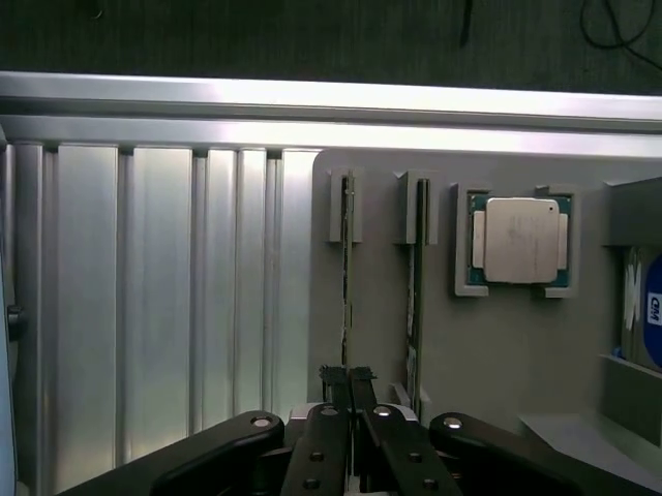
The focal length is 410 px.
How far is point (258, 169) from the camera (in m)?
0.22
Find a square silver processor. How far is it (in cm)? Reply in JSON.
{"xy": [522, 255], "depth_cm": 20.4}
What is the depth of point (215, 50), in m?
1.04
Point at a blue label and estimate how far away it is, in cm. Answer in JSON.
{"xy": [652, 315], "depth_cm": 19.7}
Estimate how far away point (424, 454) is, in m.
0.09
